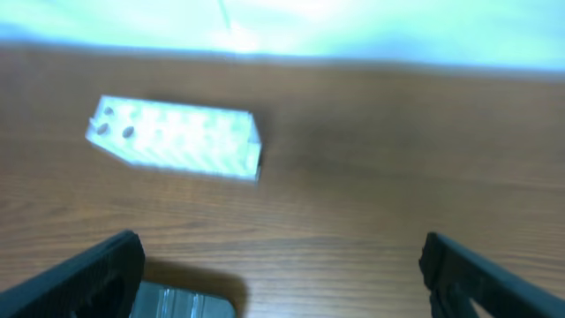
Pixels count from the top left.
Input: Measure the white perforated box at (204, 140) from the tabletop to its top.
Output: 9.2 centimeters.
